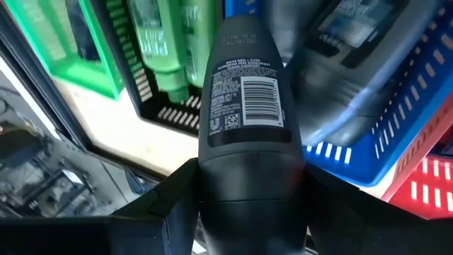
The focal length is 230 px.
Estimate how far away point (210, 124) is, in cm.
8.9
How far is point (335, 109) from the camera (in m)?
0.13
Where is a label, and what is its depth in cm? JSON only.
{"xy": [245, 105], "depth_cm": 8.6}
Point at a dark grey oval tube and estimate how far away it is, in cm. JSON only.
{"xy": [250, 159], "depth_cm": 7.9}
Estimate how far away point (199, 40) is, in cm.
17.8
